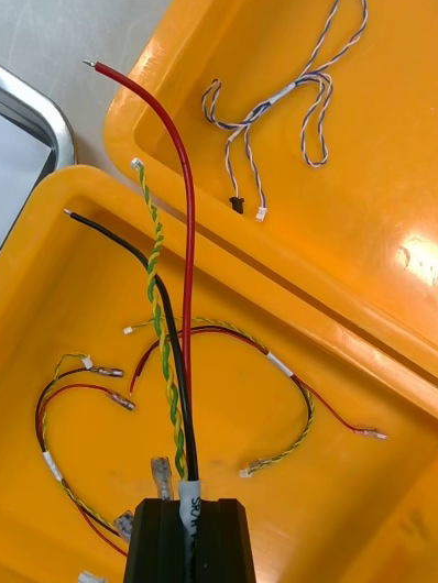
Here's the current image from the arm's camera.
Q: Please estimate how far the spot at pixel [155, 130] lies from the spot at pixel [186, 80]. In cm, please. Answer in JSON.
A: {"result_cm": 3.9}
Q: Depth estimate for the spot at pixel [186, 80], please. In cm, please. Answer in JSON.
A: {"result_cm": 26.0}
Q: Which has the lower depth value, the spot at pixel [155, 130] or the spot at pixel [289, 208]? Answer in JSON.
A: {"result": "spot at pixel [155, 130]"}
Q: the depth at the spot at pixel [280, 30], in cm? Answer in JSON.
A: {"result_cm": 27.3}
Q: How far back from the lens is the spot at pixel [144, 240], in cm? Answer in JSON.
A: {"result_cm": 28.1}
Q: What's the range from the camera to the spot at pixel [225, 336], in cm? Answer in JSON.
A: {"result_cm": 29.8}
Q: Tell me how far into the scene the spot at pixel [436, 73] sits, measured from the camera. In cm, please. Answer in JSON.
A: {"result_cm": 28.5}
